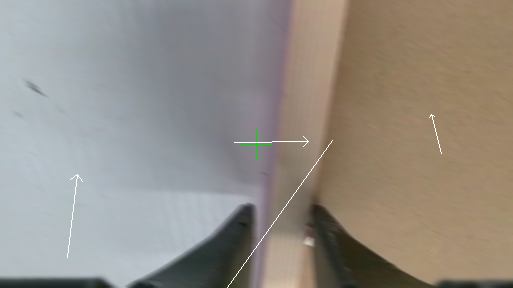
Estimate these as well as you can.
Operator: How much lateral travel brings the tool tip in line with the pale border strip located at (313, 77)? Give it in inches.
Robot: right: 0.4
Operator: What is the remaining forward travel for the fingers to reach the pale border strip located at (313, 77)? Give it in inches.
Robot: 0.8
